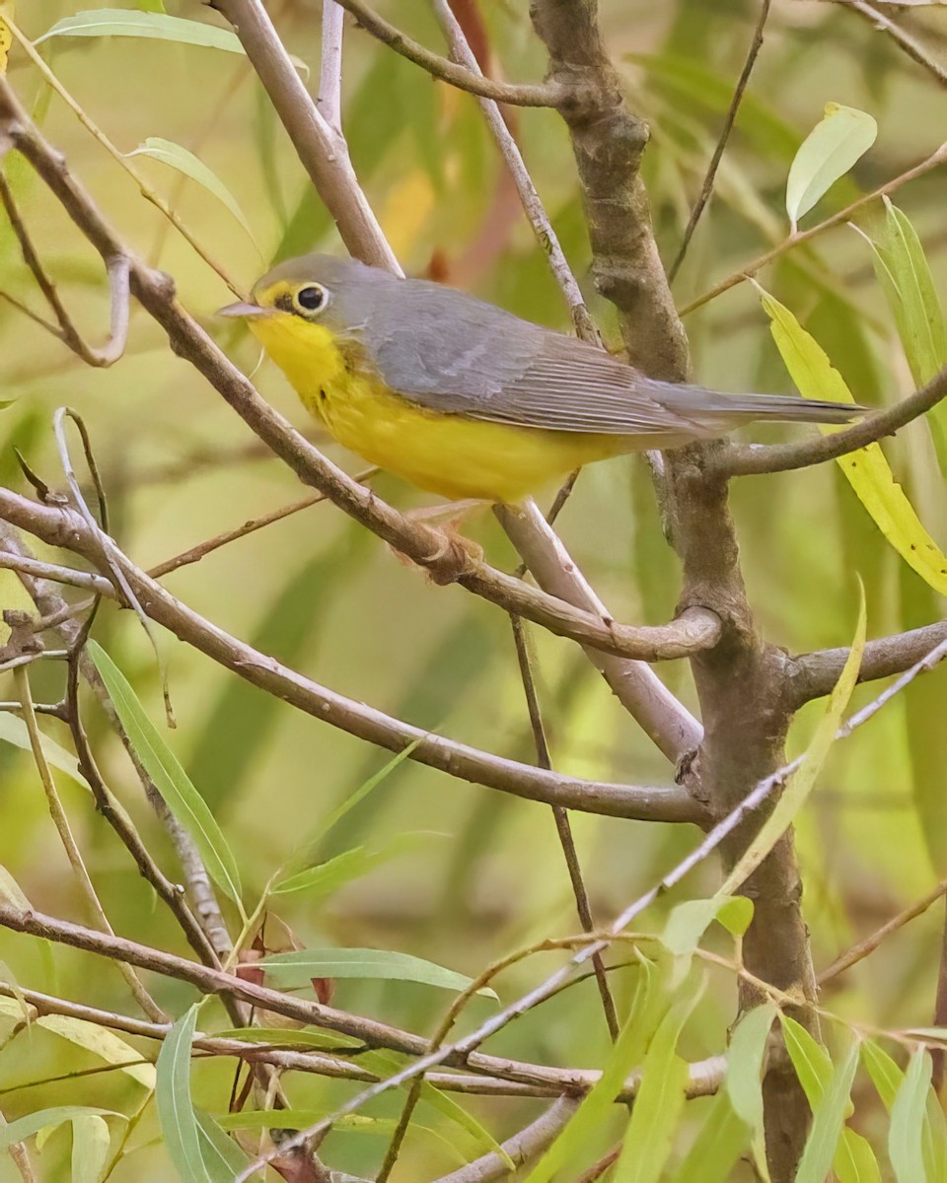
- Find the true width of the thin twig at column 72, row 845. Report lengths in millimetres. Number only.
= 3
- Please work out how wide the bird is. Report lengths in millimetres. Number only.
= 42
- Sanity check: how long is the bird really, in millimetres? Number only.
= 137
- Roughly how far is the bird at column 474, row 381 from the green leaf at column 807, row 764 in the actual scene, in millimetres? Number only.
= 122
